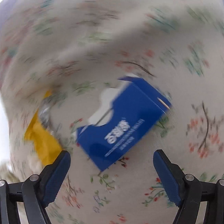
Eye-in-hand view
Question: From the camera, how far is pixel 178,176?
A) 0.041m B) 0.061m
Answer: B

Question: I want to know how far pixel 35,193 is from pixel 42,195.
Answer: 0.005m

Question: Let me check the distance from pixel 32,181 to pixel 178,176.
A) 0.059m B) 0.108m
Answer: B

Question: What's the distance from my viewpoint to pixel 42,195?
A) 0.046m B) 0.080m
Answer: A

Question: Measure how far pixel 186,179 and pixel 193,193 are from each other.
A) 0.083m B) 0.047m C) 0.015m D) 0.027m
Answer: C

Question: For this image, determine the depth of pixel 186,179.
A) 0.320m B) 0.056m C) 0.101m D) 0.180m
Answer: B

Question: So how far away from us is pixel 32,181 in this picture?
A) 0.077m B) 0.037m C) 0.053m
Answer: C

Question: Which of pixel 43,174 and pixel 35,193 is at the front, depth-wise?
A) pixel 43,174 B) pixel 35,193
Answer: B

